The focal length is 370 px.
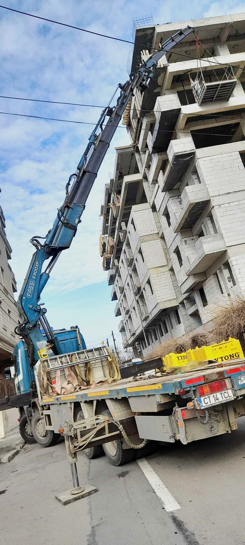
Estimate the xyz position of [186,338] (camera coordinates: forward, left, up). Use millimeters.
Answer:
(23453, -4053, -4173)

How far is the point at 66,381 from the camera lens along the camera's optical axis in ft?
37.0

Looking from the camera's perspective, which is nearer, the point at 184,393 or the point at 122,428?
the point at 184,393

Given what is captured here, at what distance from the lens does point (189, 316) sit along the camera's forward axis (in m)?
29.9

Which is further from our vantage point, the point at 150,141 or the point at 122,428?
the point at 150,141

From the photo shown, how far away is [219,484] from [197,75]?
2317cm

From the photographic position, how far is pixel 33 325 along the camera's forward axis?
1388 centimetres

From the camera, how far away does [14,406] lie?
515 inches

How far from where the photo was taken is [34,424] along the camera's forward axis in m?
12.3

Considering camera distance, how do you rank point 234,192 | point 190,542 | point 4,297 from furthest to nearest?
point 4,297 > point 234,192 > point 190,542

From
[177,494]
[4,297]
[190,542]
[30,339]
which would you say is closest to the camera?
[190,542]

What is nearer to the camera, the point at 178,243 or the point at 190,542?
the point at 190,542

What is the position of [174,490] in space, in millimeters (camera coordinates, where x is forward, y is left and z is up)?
(4699, -661, -2752)

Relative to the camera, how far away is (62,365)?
11.4 m

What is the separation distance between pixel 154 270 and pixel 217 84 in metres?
15.5

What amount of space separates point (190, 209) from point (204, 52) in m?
11.4

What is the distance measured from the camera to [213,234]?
2267cm

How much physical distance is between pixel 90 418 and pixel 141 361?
11.2 meters

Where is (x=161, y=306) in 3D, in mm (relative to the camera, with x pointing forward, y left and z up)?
(31188, -3248, -2883)

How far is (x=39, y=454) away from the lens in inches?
441

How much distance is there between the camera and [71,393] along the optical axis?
1059 cm

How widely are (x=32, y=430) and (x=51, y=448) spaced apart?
98 cm

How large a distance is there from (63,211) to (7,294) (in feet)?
48.5
